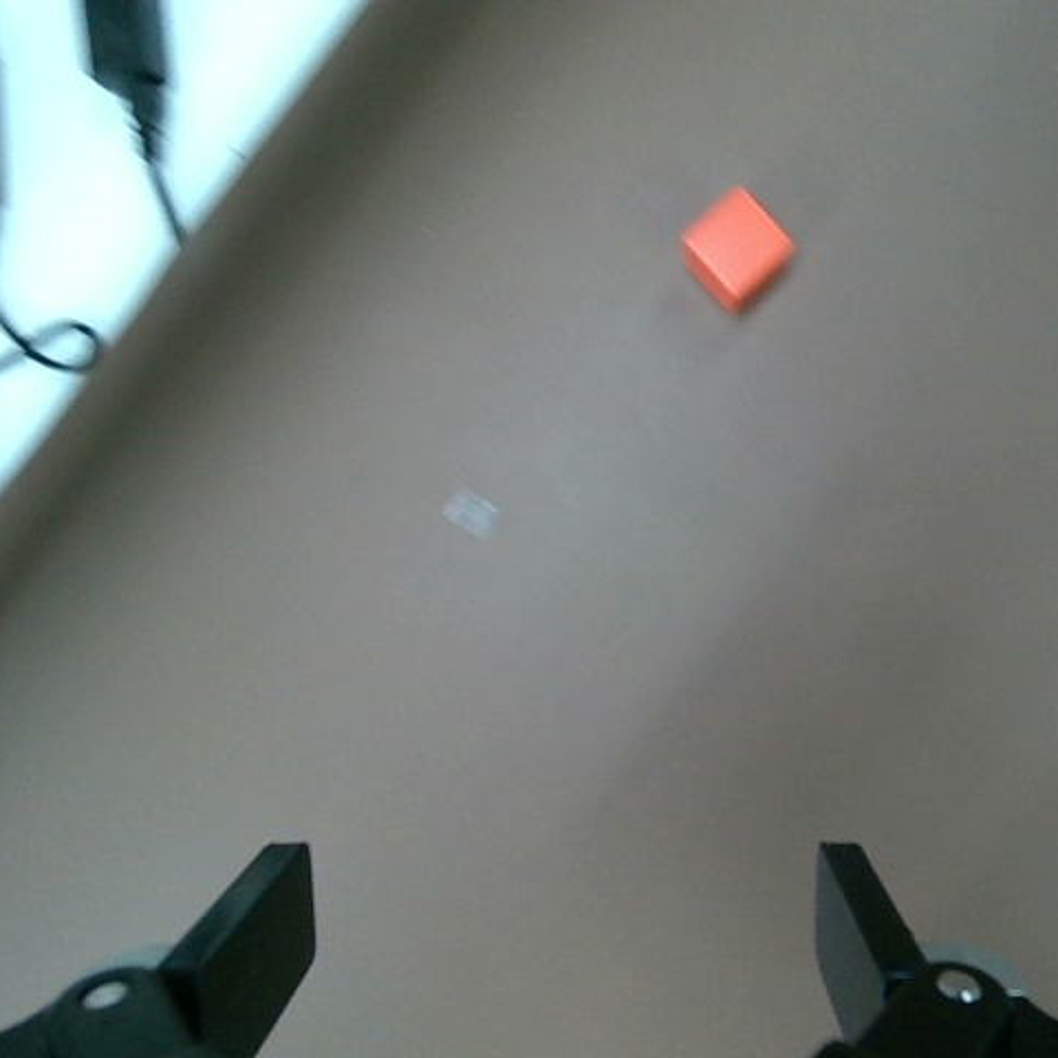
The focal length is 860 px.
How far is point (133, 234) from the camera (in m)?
0.590
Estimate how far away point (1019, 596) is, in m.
0.568
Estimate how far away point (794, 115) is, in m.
0.561
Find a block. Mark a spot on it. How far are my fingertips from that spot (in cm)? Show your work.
Where the fingertips would meet: at (568, 861), depth ≈ 16.4 cm
Block: at (739, 247), depth ≈ 52.6 cm
Ahead = object depth − fingertip depth = 52.6 − 16.4 = 36.2 cm
Right of the fingertips ≈ 8.3 cm
Down from the fingertips ≈ -24.1 cm
Straight-line distance = √(ahead² + right² + down²) = √(36.2² + 8.3² + (-24.1)²) = 44.3 cm
